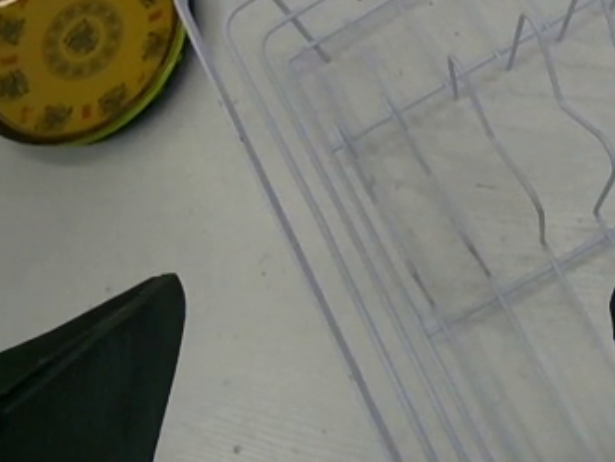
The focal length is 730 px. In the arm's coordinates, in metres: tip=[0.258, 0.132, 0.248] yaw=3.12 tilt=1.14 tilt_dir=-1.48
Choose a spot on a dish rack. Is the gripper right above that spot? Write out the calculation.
Dish rack: at (608, 38)
Where the gripper would land: (513, 325)
Gap right in the picture ≈ 0.057 m
Gap up in the picture ≈ 0.150 m
Picture right, in the arm's axes = (cos(yaw), sin(yaw)) = (cos(3.12), sin(3.12)) = (-1.000, 0.022)
Picture up, in the arm's axes = (-sin(yaw), cos(yaw)) = (-0.022, -1.000)
Move = gap right × picture right + gap up × picture up = 0.057 × (-1.000, 0.022) + 0.150 × (-0.022, -1.000) = (-0.060, -0.149) m
New position = tip + move = (0.258, 0.132) + (-0.060, -0.149) = (0.198, -0.017) m
Distance to move = √((-0.060)² + (-0.149)²) = 0.161 m
Lined up (within 0.02 m)? 0.161 ≥ 0.02, so no
